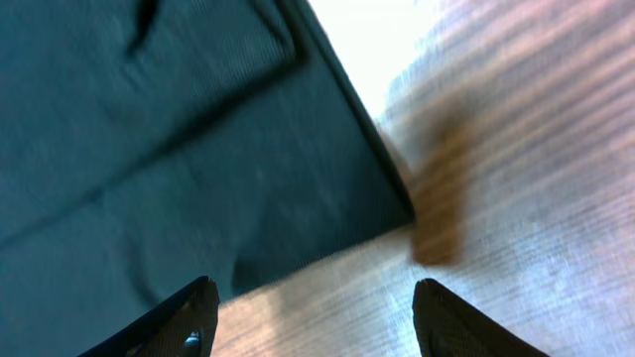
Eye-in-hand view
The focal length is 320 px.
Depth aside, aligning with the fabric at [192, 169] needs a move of 4.8 cm to the left and 2.2 cm up.
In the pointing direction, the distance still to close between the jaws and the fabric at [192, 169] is 4.3 cm.
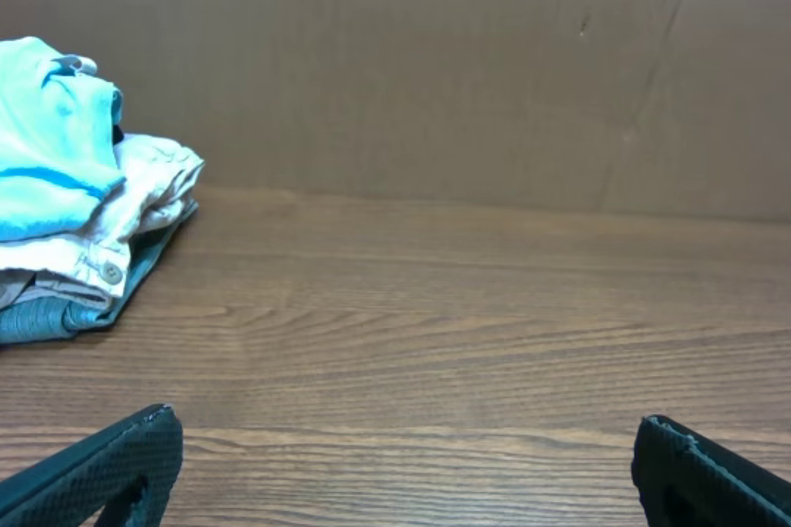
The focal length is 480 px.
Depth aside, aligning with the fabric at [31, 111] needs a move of 26.1 cm to the left and 2.4 cm up.
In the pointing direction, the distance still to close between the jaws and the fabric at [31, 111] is 26.5 cm.
